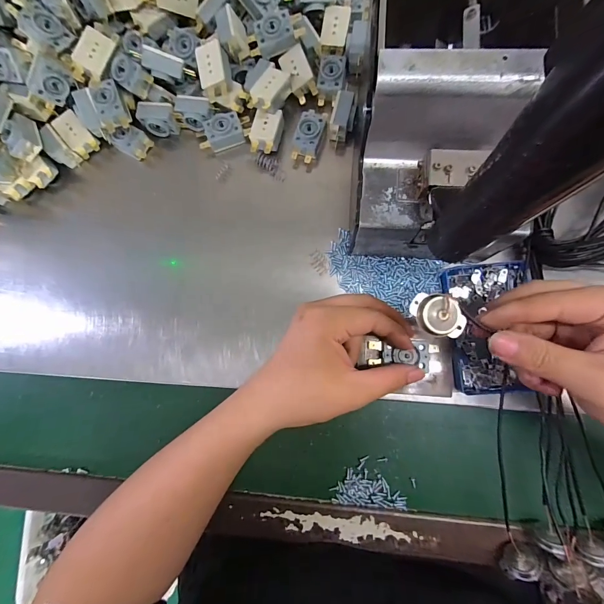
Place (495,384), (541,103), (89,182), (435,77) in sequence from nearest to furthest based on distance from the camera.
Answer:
1. (541,103)
2. (435,77)
3. (495,384)
4. (89,182)

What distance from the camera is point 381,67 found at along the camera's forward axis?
0.570 ft

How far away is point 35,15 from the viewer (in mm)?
287

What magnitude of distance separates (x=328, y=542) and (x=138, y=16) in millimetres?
543

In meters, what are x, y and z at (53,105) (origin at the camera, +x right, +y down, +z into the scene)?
(-0.260, -0.206, 0.325)

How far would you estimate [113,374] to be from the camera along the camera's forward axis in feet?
1.02

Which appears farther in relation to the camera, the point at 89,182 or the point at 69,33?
the point at 89,182

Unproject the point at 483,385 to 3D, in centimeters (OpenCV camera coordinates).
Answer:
(16.0, 7.4, 27.3)

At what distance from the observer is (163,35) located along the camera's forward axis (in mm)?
320

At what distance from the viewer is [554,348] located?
0.596 ft

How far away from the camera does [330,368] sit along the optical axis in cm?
22.0

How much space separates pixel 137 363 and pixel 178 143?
24.7 centimetres

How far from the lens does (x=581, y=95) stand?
0.09 m

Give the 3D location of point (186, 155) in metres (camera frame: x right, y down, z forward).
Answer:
(-0.131, -0.167, 0.353)

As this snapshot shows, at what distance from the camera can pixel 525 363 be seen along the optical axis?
0.613 ft

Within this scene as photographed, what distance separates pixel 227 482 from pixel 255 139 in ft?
1.06

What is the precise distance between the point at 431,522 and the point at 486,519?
0.168 feet

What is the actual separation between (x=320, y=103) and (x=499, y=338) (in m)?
0.29

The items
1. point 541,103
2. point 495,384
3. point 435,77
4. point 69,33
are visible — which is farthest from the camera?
point 69,33

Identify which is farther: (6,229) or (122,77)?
(6,229)

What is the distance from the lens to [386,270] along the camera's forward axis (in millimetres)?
296

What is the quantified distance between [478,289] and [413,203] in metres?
0.12

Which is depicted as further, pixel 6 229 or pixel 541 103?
pixel 6 229
